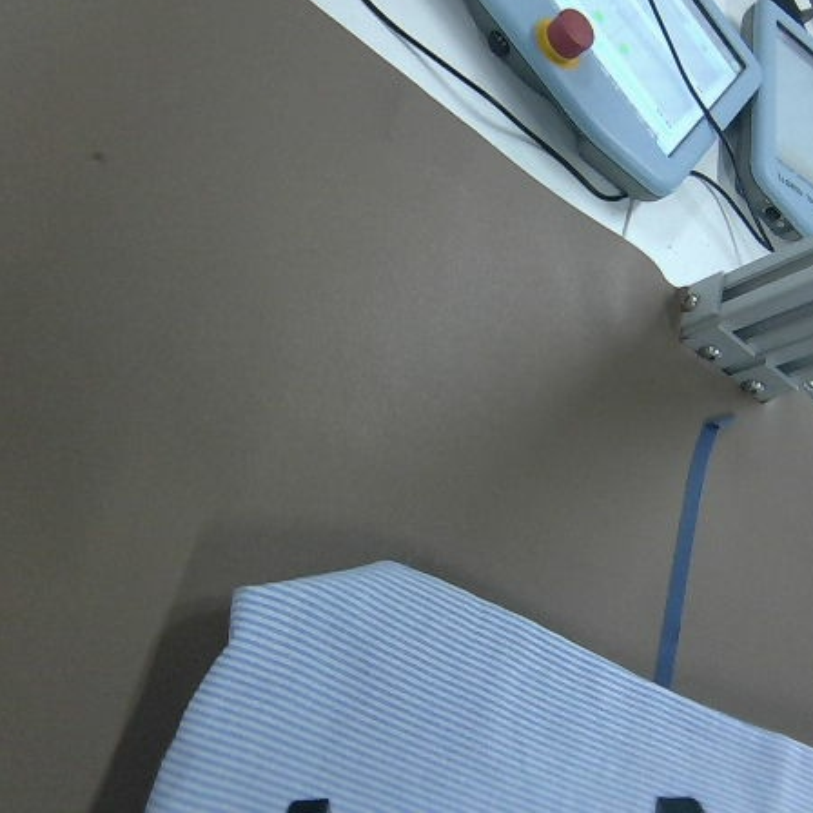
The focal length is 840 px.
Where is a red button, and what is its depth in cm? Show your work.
Position in the image: (568, 33)
Edges: (554, 18), (586, 50)
Size in pixels = √((586 − 554)² + (50 − 18)²) = 45 px
Real size ≈ 2.8 cm
Distance from the camera = focal length × real size ÷ size in pixels = 840 × 2.8 ÷ 45 = 52.3 cm
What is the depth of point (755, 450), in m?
0.416
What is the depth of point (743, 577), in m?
0.383
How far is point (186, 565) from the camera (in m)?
0.244
